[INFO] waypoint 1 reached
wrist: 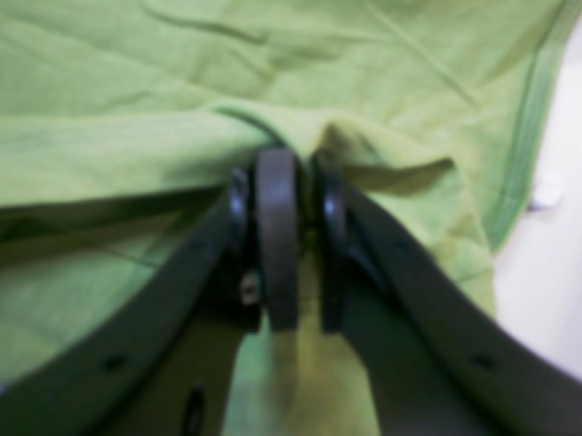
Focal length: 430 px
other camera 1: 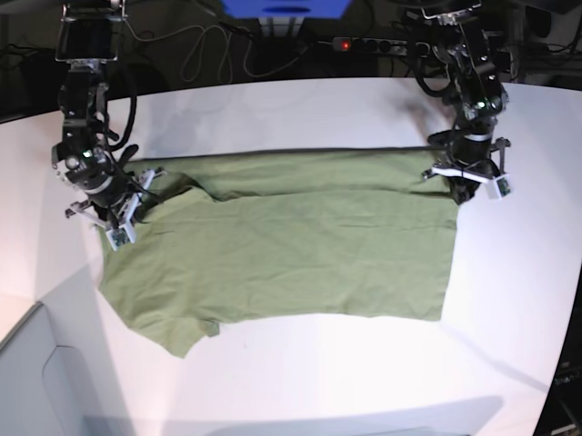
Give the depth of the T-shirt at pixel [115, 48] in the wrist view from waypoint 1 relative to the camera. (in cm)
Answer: 13.4
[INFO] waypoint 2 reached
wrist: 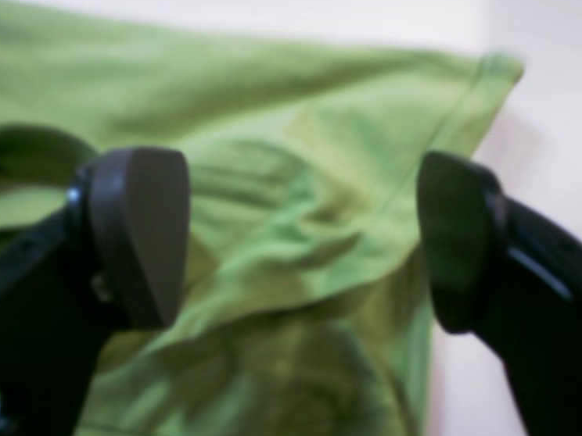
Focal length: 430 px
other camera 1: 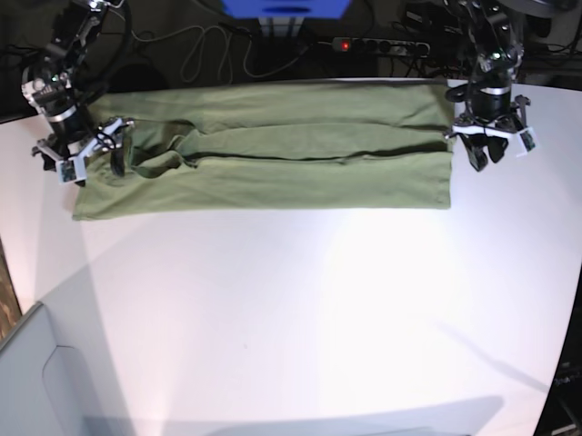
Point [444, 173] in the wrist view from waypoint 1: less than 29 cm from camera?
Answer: Yep.
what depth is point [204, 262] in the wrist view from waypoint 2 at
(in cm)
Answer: 16.1
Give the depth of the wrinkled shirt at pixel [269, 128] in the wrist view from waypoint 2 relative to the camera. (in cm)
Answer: 16.9
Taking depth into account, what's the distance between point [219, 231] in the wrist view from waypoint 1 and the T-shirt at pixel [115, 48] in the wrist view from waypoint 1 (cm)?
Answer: 8.1
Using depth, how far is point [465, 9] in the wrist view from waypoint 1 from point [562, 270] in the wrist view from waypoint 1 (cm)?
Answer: 10.8
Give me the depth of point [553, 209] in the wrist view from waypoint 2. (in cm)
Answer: 18.8
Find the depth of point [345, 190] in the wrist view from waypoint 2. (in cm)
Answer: 16.6
